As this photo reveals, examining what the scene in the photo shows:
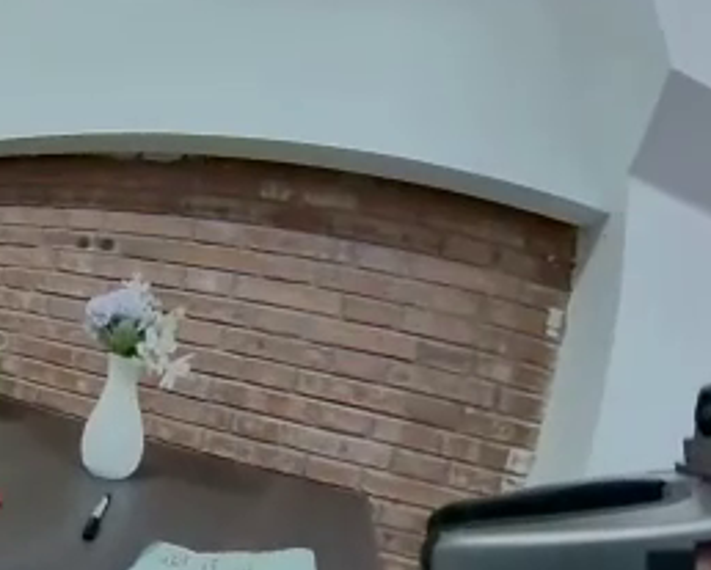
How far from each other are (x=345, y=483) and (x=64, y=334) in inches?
30.76

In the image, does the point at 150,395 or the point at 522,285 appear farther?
the point at 522,285

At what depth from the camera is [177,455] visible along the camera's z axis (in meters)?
0.757

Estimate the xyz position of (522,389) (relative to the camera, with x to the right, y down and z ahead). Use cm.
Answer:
(36.7, 21.0, 88.7)

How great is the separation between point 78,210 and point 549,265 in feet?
3.719

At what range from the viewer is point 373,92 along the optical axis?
2.864 feet

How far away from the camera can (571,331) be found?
34.89 inches

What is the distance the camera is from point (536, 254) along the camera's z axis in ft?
3.126

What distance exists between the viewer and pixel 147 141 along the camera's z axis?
2.909 ft

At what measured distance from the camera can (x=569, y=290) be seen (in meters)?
0.939

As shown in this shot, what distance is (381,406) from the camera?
866 millimetres

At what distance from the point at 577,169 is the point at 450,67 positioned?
1.057 feet

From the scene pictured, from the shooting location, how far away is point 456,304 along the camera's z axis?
921mm

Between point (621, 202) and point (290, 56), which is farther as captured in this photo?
point (290, 56)

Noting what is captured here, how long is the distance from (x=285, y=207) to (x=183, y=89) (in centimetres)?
34.4

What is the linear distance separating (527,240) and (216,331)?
0.719 metres

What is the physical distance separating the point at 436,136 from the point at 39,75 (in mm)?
964

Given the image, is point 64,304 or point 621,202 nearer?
point 621,202

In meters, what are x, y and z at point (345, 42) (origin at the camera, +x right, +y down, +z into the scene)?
(-0.003, -0.523, 0.901)

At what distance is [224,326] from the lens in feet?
2.927

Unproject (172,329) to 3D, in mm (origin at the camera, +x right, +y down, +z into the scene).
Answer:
(-290, 61, 624)
